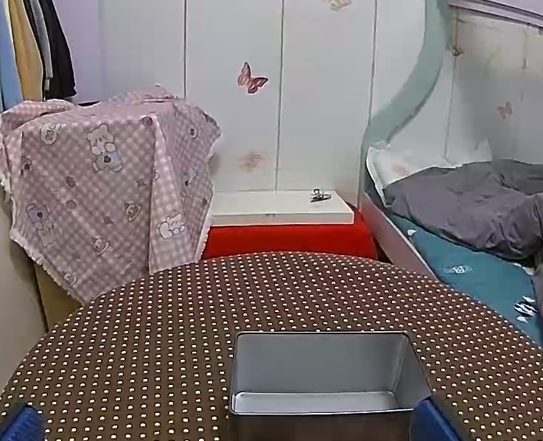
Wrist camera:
| depth at point (236, 213) | 1.73 m |
| depth at point (396, 32) | 1.81 m |
| depth at point (535, 189) | 1.54 m |
| depth at point (311, 362) | 0.36 m |
| depth at point (387, 144) | 1.95 m |
| depth at point (438, 359) | 0.43 m |
| straight-line distance point (311, 362) to point (401, 280) | 0.26 m |
| camera-to-point (401, 280) distance | 0.58 m |
